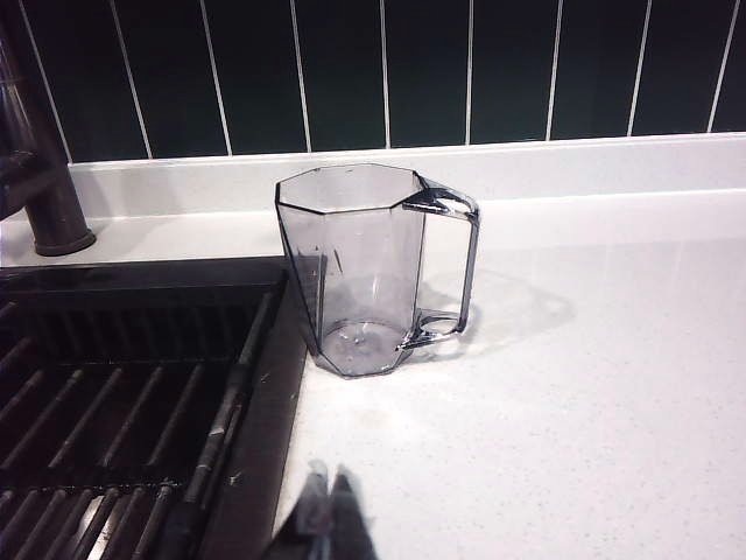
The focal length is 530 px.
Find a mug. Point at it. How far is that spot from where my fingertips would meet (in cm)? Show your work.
Where the fingertips would meet: at (330, 484), depth ≈ 9.6 cm
Mug: at (367, 268), depth ≈ 26.4 cm
Ahead = object depth - fingertip depth = 26.4 - 9.6 = 16.8 cm
Right of the fingertips ≈ 0.3 cm
Down from the fingertips ≈ -4.2 cm
Straight-line distance = sqrt(ahead^2 + right^2 + down^2) = sqrt(16.8^2 + 0.3^2 + (-4.2)^2) = 17.3 cm
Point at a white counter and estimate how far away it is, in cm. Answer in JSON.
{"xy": [583, 386], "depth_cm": 28.3}
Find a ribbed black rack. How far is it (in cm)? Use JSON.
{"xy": [106, 433], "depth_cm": 35.8}
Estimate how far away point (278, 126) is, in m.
0.51
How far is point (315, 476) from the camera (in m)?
0.24
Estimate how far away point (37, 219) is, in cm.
45.0
